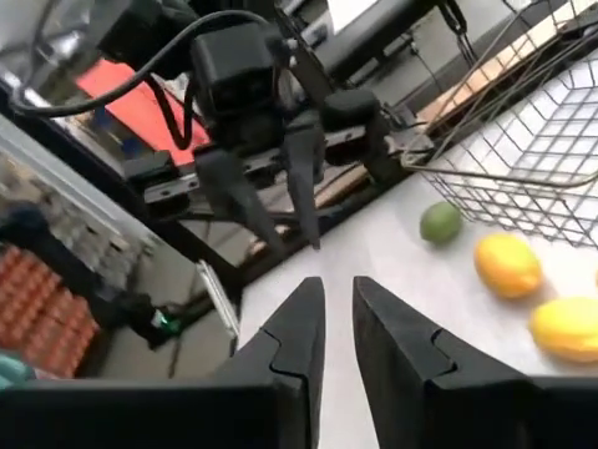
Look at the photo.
<question>If the gripper were to line up with the yellow lemon near (506, 260), would it shift left or right?</question>
<answer>I'd say right.</answer>
